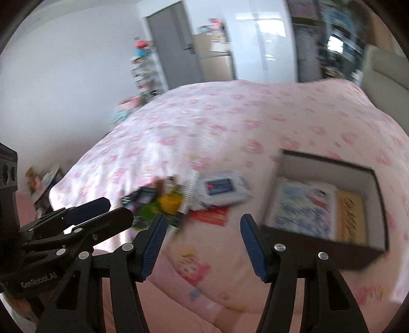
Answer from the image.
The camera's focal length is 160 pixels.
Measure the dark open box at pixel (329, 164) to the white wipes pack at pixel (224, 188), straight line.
Estimated: 11.5 in.
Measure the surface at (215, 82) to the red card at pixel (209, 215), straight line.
Estimated: 44.9 in.
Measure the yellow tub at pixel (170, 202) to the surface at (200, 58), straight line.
Estimated: 81.1 in.
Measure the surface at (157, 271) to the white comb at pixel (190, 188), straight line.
Estimated: 8.5 in.
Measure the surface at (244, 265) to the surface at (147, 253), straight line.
Estimated: 10.9 in.
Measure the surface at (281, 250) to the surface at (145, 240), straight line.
Estimated: 2.9 in.
